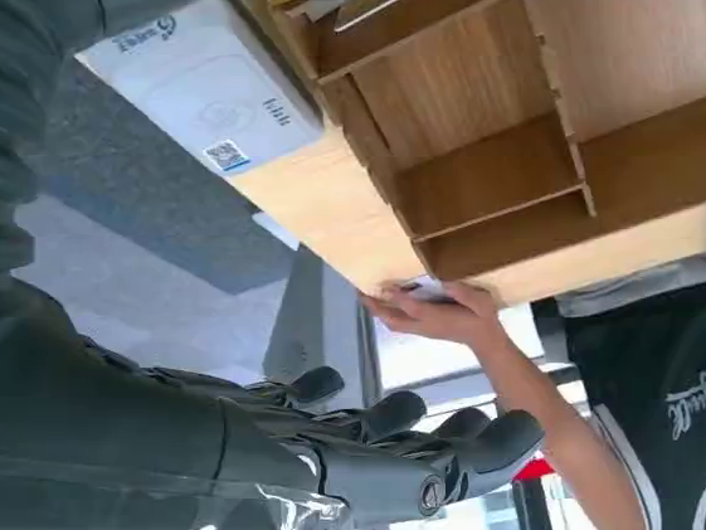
The box located at (571,139) is less than 0.6 meters from camera, true?
(1) Yes (2) No
(1) Yes
What is the distance between the spot at (162,163) and the box located at (571,139), measured point to point?
(1) 1.51 meters (2) 2.52 meters (3) 0.90 meters (4) 0.54 meters
(1) 1.51 meters
From the camera's point of view, is the spot at (511,136) or the spot at (239,374) farther away?
(1) the spot at (511,136) (2) the spot at (239,374)
(2) the spot at (239,374)
Which sits in front relative to the camera, the spot at (545,321) or the spot at (170,186)?
(1) the spot at (545,321) (2) the spot at (170,186)
(1) the spot at (545,321)
Give me the range from the camera to the spot at (162,163).
(1) 0.59 meters (2) 2.65 meters (3) 0.97 meters (4) 1.60 meters
(4) 1.60 meters
Depth estimate for the spot at (566,327), please.
(1) 1.09 meters (2) 1.77 meters
(1) 1.09 meters
